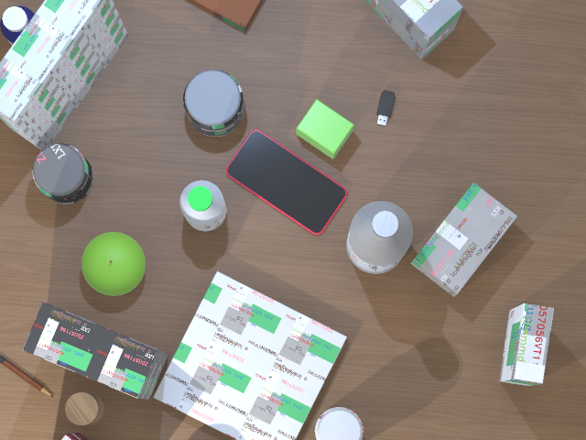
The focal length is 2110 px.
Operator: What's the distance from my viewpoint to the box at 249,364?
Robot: I'd estimate 9ft.
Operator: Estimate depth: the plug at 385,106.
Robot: I'd estimate 9ft.
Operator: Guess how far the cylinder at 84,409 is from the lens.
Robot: Somewhere near 9ft.
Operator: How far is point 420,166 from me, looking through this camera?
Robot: Somewhere near 9ft.
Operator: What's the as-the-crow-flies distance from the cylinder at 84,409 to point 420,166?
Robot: I get 2ft.
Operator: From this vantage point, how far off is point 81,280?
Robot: The camera is 9ft from point 81,280.
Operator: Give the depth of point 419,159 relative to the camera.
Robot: 9ft, roughly.
